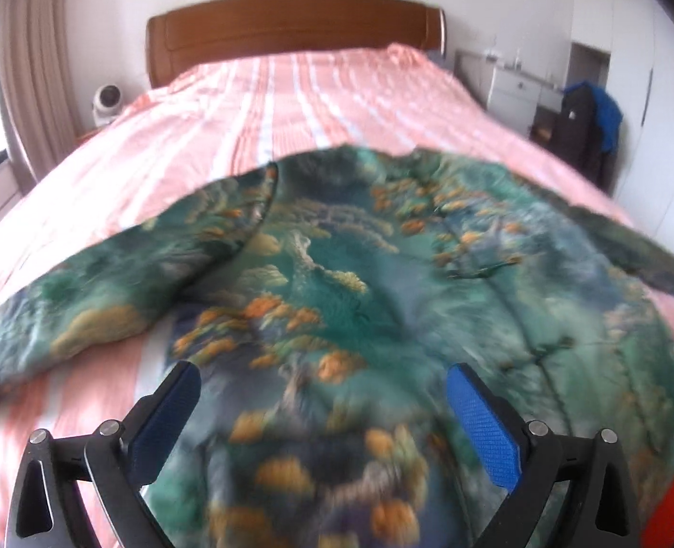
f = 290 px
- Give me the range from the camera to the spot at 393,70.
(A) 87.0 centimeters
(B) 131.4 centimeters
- B
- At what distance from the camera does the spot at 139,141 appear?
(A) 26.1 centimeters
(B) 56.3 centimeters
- B
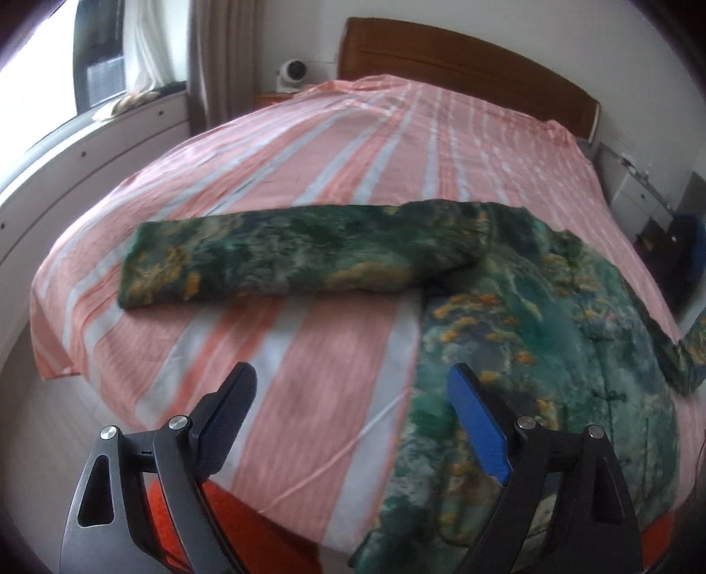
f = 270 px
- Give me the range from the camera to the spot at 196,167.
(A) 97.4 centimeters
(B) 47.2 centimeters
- B
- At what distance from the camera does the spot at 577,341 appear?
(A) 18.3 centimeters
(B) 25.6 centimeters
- B
